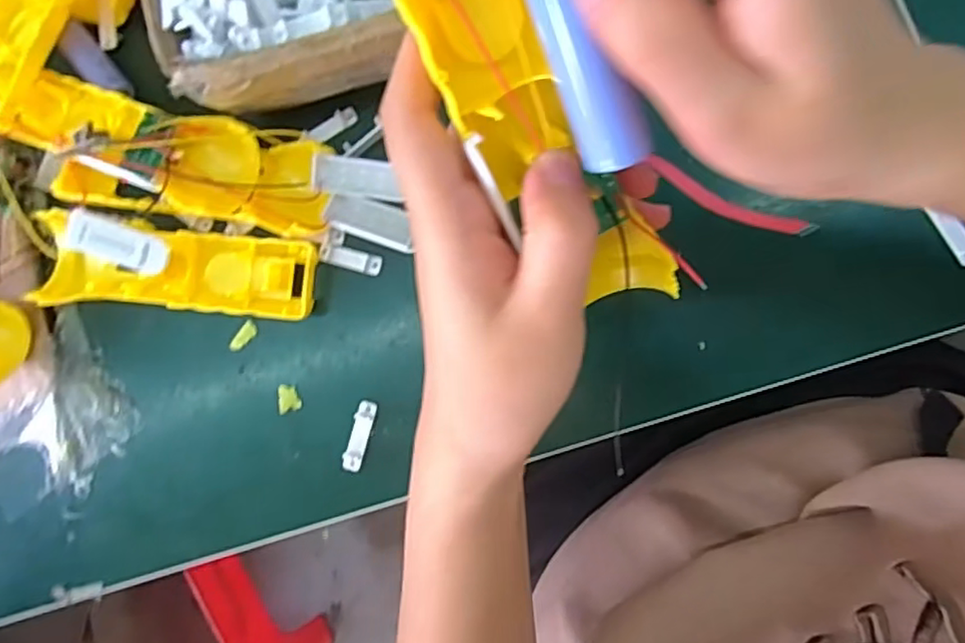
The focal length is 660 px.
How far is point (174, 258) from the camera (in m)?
0.360
